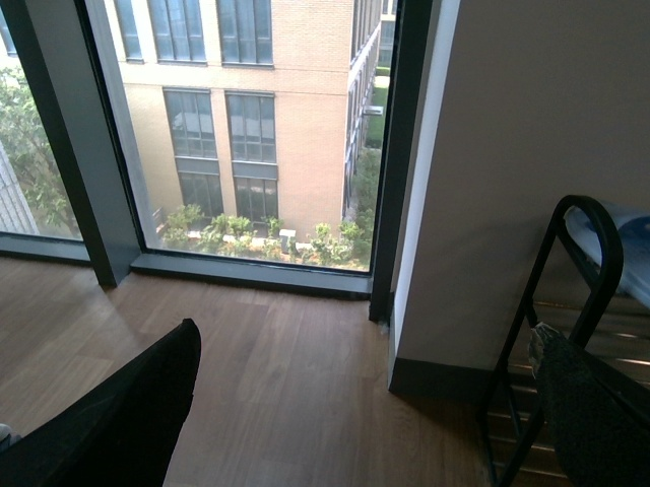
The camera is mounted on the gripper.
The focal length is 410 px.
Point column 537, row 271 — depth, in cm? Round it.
61 cm
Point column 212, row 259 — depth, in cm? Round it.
122 cm
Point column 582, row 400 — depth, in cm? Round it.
8 cm
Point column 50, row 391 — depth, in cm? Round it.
91 cm
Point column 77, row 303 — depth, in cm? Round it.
114 cm
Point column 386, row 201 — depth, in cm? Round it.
88 cm
